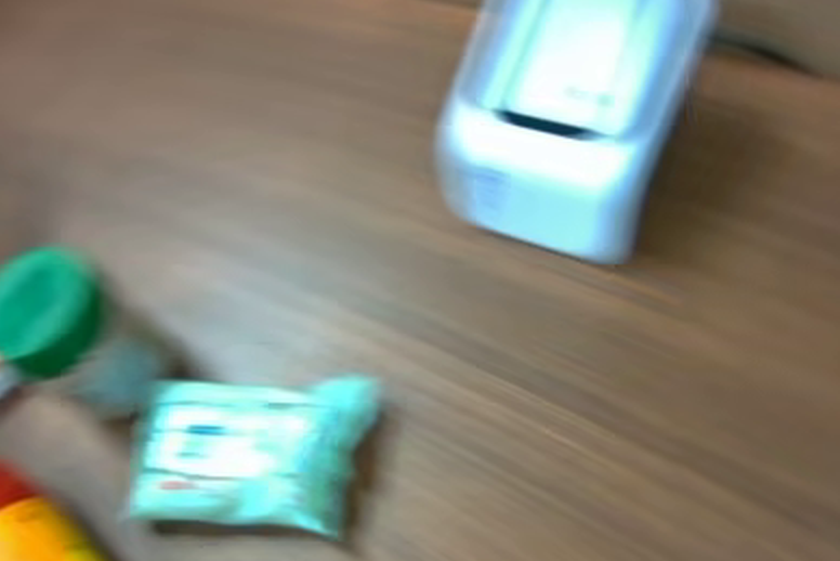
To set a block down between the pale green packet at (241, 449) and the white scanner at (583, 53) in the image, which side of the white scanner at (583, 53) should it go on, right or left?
left
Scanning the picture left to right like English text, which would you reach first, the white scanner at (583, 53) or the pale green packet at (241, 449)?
the pale green packet
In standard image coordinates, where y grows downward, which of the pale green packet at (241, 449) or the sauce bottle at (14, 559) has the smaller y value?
the pale green packet
